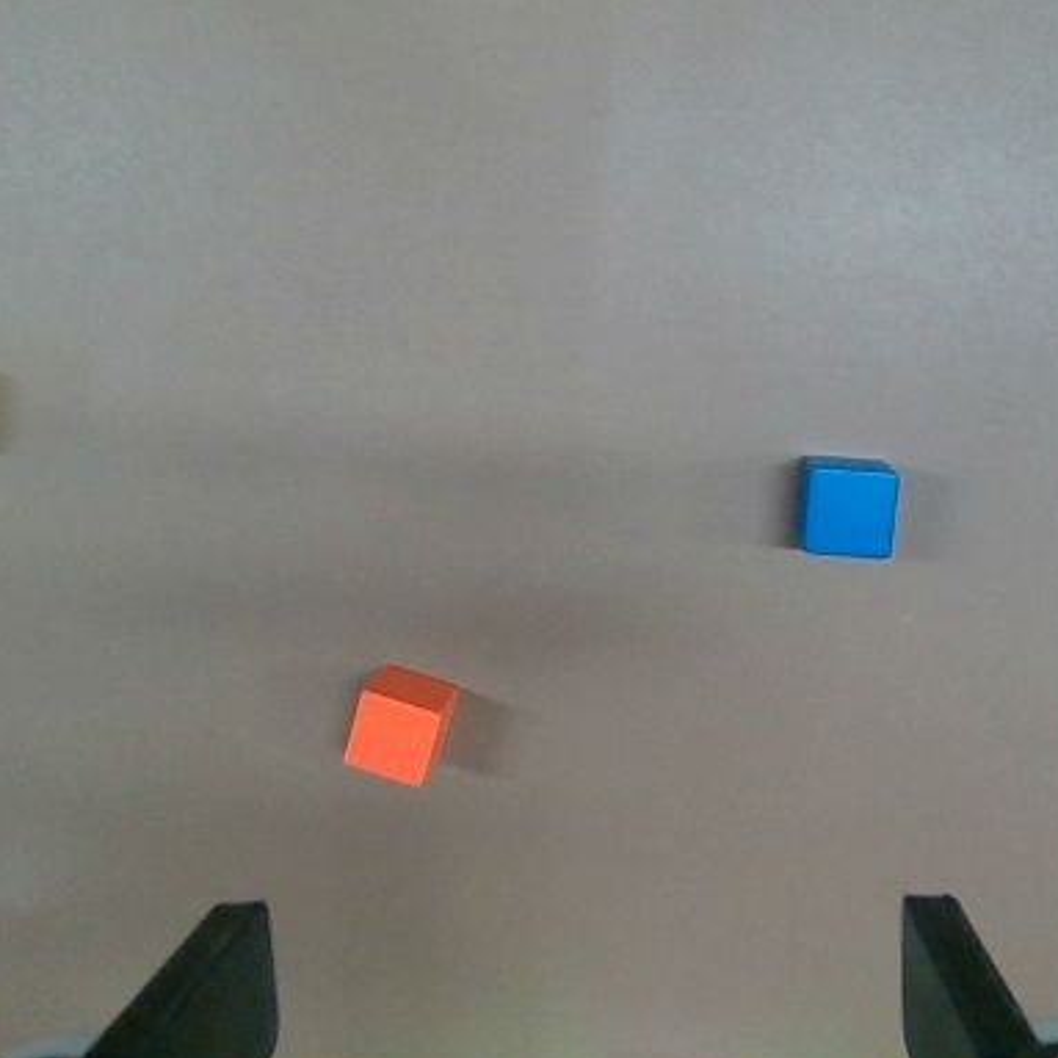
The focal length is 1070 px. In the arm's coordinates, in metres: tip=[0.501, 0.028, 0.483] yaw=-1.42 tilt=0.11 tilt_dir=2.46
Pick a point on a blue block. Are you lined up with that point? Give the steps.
Blue block: at (846, 493)
Going straight down, the gripper lands at: (698, 472)
Offset right in the picture ≈ 0.083 m
Offset up in the picture ≈ -0.005 m
Picture right, in the arm's axes = (cos(yaw), sin(yaw)) = (cos(-1.42), sin(-1.42)) = (0.150, -0.989)
Picture up, in the arm's axes = (-sin(yaw), cos(yaw)) = (0.989, 0.150)
Move = offset right * picture right + offset up * picture up = 0.083 * (0.150, -0.989) + (-0.005) * (0.989, 0.150) = (0.008, -0.083) m
New position = tip + move = (0.501, 0.028) + (0.008, -0.083) = (0.509, -0.055) m
Length of the move = sqrt(0.008^2 + (-0.083)^2) = 0.083 m
Lined up (within 0.02 m)? 0.083 >= 0.02, so no
